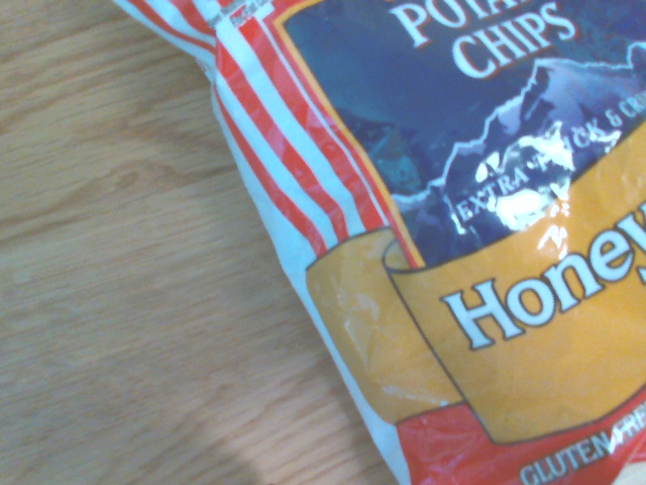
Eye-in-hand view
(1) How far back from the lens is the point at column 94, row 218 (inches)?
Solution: 6.1 inches
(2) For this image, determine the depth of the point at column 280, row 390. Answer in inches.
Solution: 6.2 inches
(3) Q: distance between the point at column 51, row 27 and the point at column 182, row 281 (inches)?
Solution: 2.9 inches
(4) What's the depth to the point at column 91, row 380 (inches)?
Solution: 5.9 inches
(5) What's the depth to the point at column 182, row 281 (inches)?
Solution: 6.2 inches
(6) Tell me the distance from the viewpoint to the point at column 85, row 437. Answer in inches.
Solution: 5.9 inches
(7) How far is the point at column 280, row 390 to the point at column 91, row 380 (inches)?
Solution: 1.8 inches
